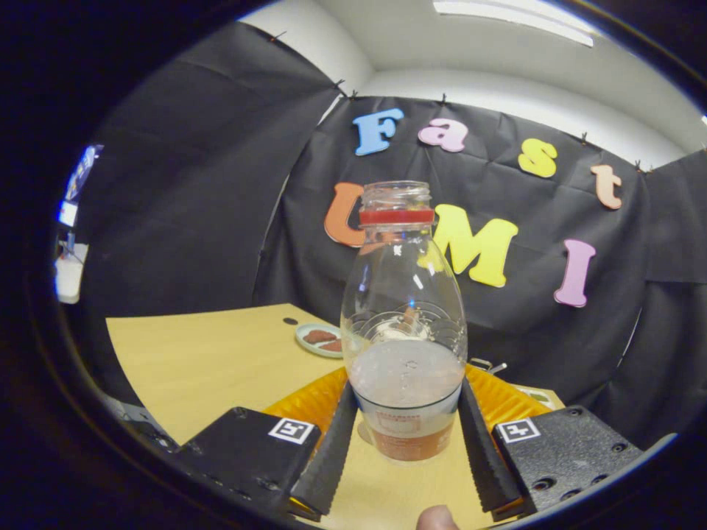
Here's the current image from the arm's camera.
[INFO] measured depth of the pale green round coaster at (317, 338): 29.8 inches
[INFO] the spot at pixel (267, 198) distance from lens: 46.7 inches
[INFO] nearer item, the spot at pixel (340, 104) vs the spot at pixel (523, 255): the spot at pixel (523, 255)
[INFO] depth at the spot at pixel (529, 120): 31.1 inches
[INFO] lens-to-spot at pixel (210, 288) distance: 40.4 inches
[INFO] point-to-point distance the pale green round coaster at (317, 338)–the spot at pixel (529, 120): 61.0 inches
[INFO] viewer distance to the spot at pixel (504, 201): 31.8 inches
